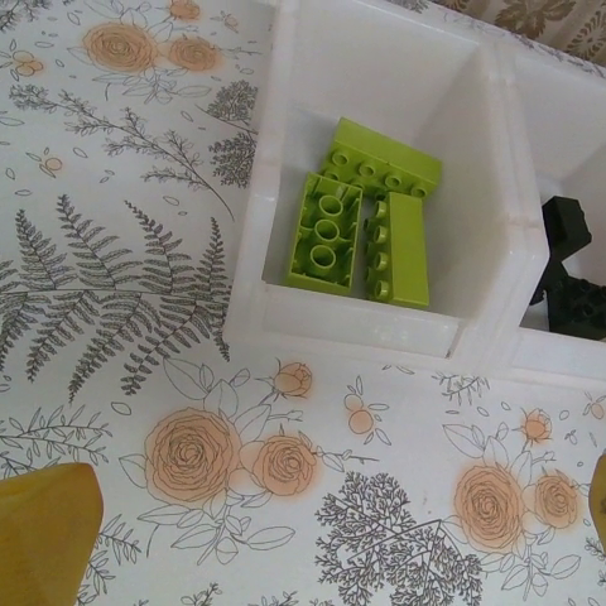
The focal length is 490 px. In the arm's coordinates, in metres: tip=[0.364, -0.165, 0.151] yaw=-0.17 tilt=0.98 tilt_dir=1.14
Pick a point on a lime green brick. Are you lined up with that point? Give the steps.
Lime green brick: at (323, 249)
Spot straight below the gripper: (234, 524)
Offset right in the picture ≈ 0.030 m
Offset up in the picture ≈ 0.125 m
Picture right, in the arm's axes = (cos(yaw), sin(yaw)) = (cos(-0.17), sin(-0.17)) = (0.986, -0.169)
Picture up, in the arm's axes = (-sin(yaw), cos(yaw)) = (0.169, 0.986)
Move = offset right * picture right + offset up * picture up = 0.030 * (0.986, -0.169) + 0.125 * (0.169, 0.986) = (0.051, 0.118) m
Target = tip + move = (0.364, -0.165) + (0.051, 0.118) = (0.415, -0.047) m
Distance to move = sqrt(0.051^2 + 0.118^2) = 0.129 m
Lined up (within 0.02 m)? 0.129 >= 0.02, so no
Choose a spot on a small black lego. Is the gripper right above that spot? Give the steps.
Small black lego: at (578, 303)
Spot straight below the gripper: (234, 524)
Offset right in the picture ≈ 0.190 m
Offset up in the picture ≈ 0.121 m
Picture right, in the arm's axes = (cos(yaw), sin(yaw)) = (cos(-0.17), sin(-0.17)) = (0.986, -0.169)
Picture up, in the arm's axes = (-sin(yaw), cos(yaw)) = (0.169, 0.986)
Move = offset right * picture right + offset up * picture up = 0.190 * (0.986, -0.169) + 0.121 * (0.169, 0.986) = (0.208, 0.087) m
Target = tip + move = (0.364, -0.165) + (0.208, 0.087) = (0.572, -0.078) m
Distance to move = sqrt(0.208^2 + 0.087^2) = 0.225 m
Lined up (within 0.02 m)? 0.225 >= 0.02, so no
